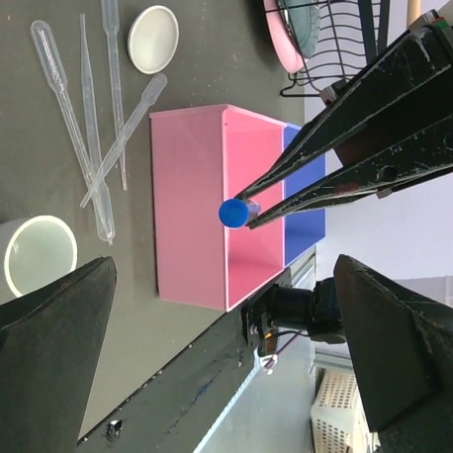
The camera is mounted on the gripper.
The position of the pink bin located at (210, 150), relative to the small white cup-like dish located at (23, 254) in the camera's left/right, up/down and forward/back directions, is 10.3 centimeters to the right, 7.4 centimeters up and 9.1 centimeters forward.
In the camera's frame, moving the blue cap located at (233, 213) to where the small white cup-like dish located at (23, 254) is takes 11.7 centimeters to the left, 2.3 centimeters down and 5.0 centimeters forward.
